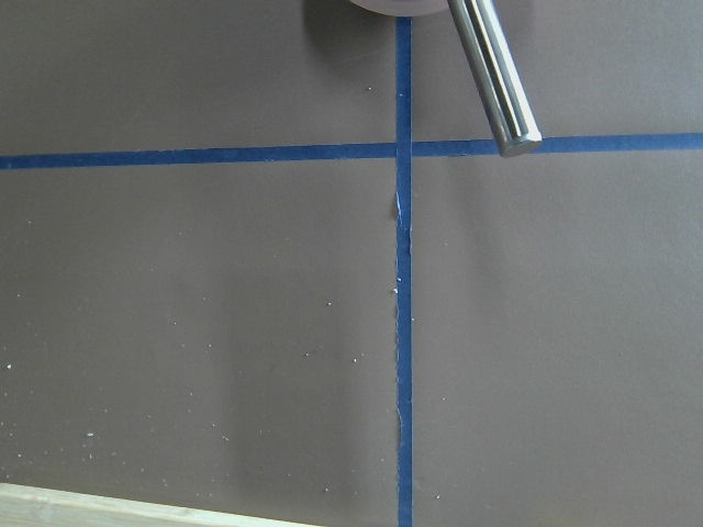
Quick one: depth of the point at (655, 187)?
[A] 157 millimetres
[B] 1404 millimetres
[C] 676 millimetres
[D] 325 millimetres
Answer: D
What distance is the point at (296, 363) from the camera at?
[A] 611 millimetres
[B] 356 millimetres
Answer: B
i need the depth for the point at (241, 501)
[A] 365 millimetres
[B] 1596 millimetres
[C] 763 millimetres
[D] 3337 millimetres
Answer: A
How much distance separates the camera from the point at (102, 458)?
[A] 1105 millimetres
[B] 771 millimetres
[C] 538 millimetres
[D] 375 millimetres
Answer: D
What's the straight distance from the point at (36, 112) over to the point at (102, 458)?
[A] 1811 millimetres
[B] 946 millimetres
[C] 495 millimetres
[D] 259 millimetres
Answer: D
Work out how far the point at (6, 357) is from the camera's viewpoint.
[A] 776 millimetres
[B] 380 millimetres
[C] 1583 millimetres
Answer: B
How far is the point at (29, 209) from where the picture was taken?
[A] 373 millimetres
[B] 206 millimetres
[C] 113 millimetres
[D] 676 millimetres
Answer: A
